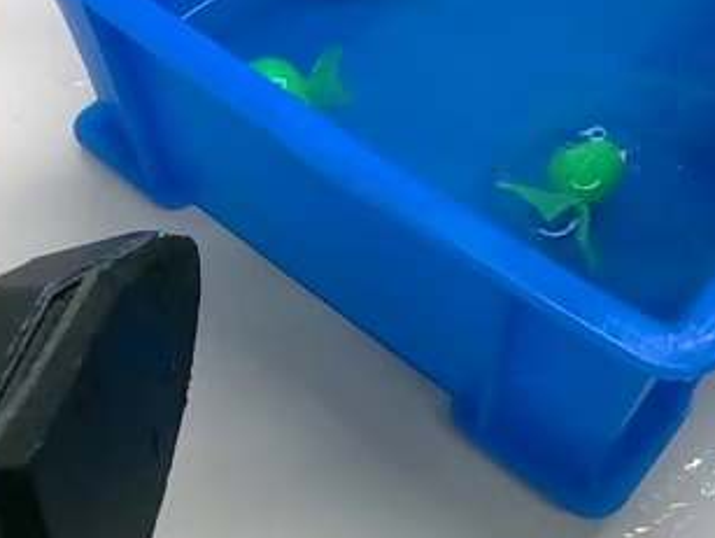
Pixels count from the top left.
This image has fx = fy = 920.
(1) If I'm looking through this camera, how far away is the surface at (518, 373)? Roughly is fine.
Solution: 19 cm
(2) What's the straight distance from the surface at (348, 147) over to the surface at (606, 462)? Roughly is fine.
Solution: 9 cm
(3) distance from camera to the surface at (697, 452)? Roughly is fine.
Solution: 22 cm
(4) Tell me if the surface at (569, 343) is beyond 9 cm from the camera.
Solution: Yep
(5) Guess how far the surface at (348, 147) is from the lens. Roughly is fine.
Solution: 17 cm
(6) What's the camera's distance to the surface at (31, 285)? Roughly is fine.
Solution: 8 cm
